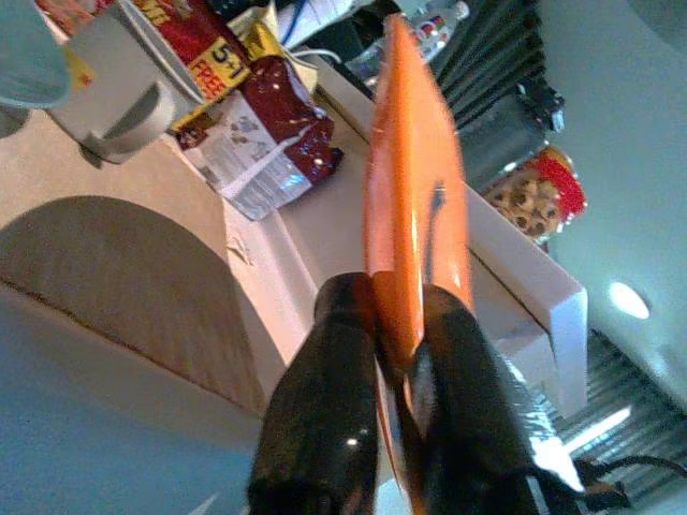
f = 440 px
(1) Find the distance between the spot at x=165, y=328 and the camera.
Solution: 0.241 m
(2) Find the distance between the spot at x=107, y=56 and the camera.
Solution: 0.266 m
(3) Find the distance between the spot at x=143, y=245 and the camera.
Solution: 0.283 m
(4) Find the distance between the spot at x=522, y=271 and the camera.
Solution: 0.389 m
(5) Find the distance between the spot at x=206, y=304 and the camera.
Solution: 0.315 m
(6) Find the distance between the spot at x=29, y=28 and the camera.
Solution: 0.246 m
